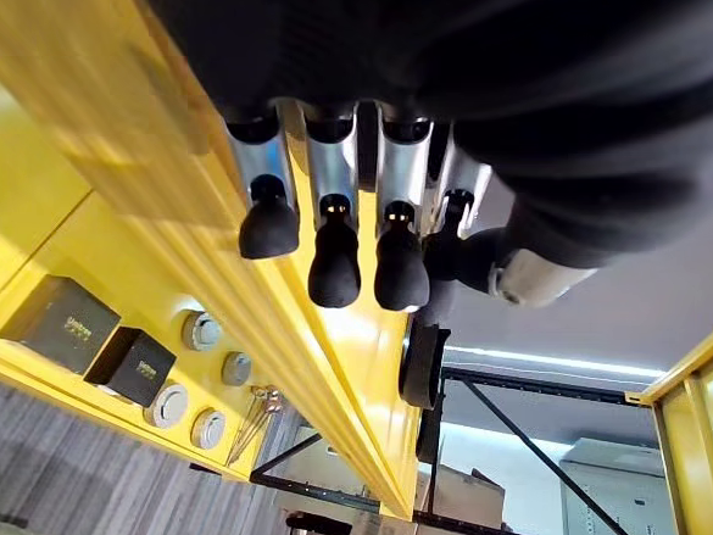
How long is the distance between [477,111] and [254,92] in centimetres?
5.2

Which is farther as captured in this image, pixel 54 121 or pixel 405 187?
pixel 54 121

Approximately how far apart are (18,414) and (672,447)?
1552 millimetres

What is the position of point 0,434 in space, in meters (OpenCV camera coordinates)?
(-0.591, 0.277, 0.606)

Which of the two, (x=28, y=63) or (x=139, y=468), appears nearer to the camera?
(x=28, y=63)

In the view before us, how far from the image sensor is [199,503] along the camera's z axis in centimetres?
111.7

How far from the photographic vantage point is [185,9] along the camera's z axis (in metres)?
0.078

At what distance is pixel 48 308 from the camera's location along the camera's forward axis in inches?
18.68

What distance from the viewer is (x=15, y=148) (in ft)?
1.498

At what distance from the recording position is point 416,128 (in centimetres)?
10.9

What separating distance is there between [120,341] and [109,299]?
68 millimetres

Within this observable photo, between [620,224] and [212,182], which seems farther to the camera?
[212,182]

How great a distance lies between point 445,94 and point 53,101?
0.169 metres

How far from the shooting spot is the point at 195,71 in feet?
0.291

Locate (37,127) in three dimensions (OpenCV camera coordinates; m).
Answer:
(-0.398, -0.174, 0.481)

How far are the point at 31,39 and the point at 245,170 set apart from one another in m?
0.113

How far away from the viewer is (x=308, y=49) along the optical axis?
0.078 metres

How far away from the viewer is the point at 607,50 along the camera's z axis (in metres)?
0.083

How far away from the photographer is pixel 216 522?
1.205m

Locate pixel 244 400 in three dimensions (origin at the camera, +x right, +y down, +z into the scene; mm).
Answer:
(-296, 350, 977)

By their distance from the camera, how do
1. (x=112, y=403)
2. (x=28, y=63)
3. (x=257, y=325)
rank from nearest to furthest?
(x=28, y=63)
(x=257, y=325)
(x=112, y=403)

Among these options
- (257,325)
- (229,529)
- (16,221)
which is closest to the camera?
(257,325)

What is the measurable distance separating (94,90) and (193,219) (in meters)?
0.062
